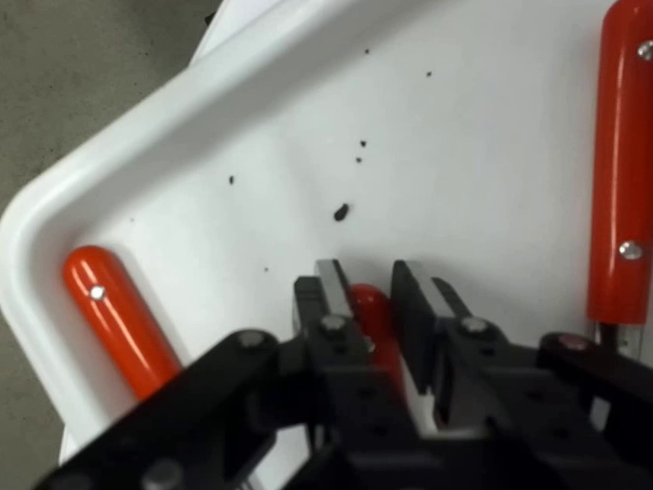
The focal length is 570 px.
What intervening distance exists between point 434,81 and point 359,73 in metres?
0.022

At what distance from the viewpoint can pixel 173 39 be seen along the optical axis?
3.038ft

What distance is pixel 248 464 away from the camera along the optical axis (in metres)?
0.118

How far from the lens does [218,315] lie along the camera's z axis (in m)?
0.185

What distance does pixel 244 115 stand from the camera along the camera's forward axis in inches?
6.78

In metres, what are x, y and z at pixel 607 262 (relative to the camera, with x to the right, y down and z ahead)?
(0.074, 0.005, 0.160)

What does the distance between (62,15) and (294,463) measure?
998mm

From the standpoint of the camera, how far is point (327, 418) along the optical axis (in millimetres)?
100

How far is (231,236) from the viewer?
0.182 metres

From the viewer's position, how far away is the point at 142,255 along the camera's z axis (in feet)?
0.610

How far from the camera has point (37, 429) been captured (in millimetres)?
1030

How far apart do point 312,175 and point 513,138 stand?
59 mm

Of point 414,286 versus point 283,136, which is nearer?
point 414,286

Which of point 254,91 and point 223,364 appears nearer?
point 223,364

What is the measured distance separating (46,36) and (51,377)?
97.7 centimetres

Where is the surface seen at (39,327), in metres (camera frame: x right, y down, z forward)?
(-0.087, 0.025, 0.163)

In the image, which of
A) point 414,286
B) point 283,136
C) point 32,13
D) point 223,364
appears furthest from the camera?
point 32,13

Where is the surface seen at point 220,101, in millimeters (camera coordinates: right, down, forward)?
(-31, -41, 161)

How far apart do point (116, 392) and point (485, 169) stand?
0.427 feet

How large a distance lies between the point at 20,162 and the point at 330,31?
1.000 m

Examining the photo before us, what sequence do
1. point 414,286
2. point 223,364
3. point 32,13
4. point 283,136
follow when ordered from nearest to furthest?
point 223,364
point 414,286
point 283,136
point 32,13

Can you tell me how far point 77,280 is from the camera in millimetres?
175

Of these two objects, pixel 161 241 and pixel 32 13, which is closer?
pixel 161 241
